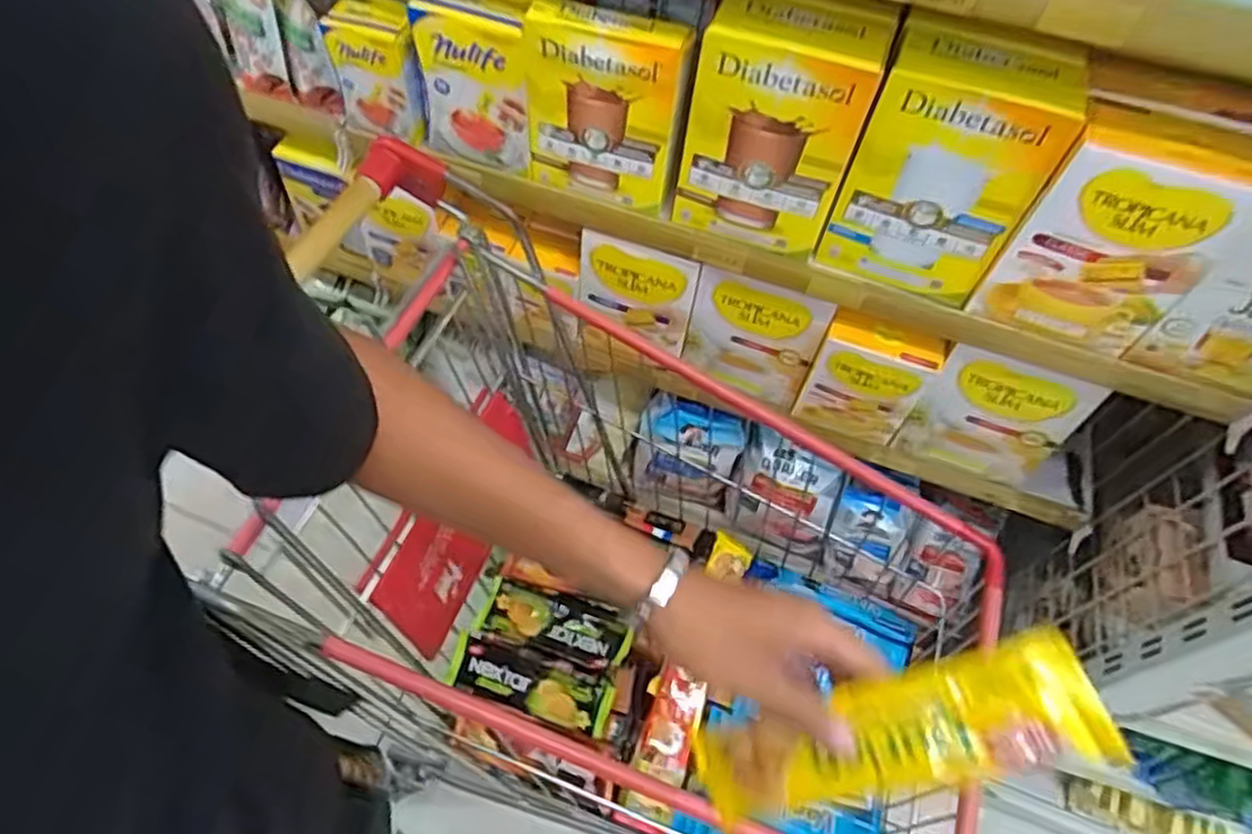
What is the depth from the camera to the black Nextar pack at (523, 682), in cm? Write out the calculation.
Opposite edges: (454, 662), (611, 712)
Real size across the view ≈ 17.9 cm
Apparent size = sqrt((611 - 454)^2 + (712 - 662)^2) = 165 px
Focal length ≈ 760 px
Depth = focal length * real size / apparent size = 760 * 17.9 / 165 = 82.4 cm
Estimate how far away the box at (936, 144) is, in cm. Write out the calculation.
Opposite edges: (1010, 37), (909, 292)
Real size across the view ≈ 23.1 cm
Apparent size = sqrt((1010 - 909)^2 + (292 - 37)^2) = 274 px
Depth = focal length * real size / apparent size = 760 * 23.1 / 274 = 64.1 cm
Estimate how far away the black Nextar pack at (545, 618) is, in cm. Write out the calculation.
Opposite edges: (487, 602), (633, 648)
Real size across the view ≈ 17.5 cm
Apparent size = sqrt((633 - 487)^2 + (648 - 602)^2) = 153 px
Depth = focal length * real size / apparent size = 760 * 17.5 / 153 = 86.9 cm
